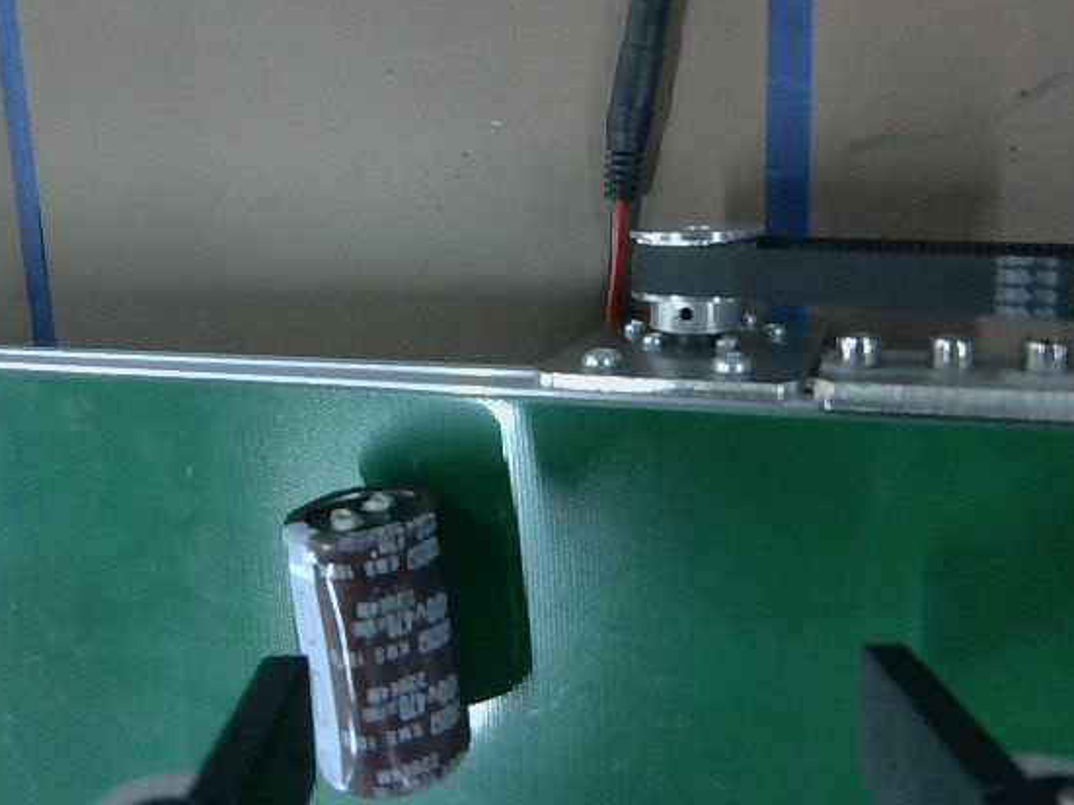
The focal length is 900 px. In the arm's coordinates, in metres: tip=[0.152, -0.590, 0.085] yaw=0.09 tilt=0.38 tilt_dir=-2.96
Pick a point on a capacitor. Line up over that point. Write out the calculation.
Capacitor: pixel (361, 546)
Where the gripper would land: (609, 624)
Offset right in the image ≈ -0.039 m
Offset up in the image ≈ 0.021 m
Image right, in the arm's axes = (cos(yaw), sin(yaw)) = (cos(0.09), sin(0.09)) = (0.996, 0.090)
Image up, in the arm's axes = (-sin(yaw), cos(yaw)) = (-0.090, 0.996)
Move = offset right * image right + offset up * image up = -0.039 * (0.996, 0.090) + 0.021 * (-0.090, 0.996) = (-0.041, 0.017) m
Target = tip + move = (0.152, -0.590) + (-0.041, 0.017) = (0.111, -0.573) m
Distance to move = sqrt((-0.041)^2 + 0.017^2) = 0.044 m
Lined up before the move (within 0.02 m)? 0.044 >= 0.02, so no
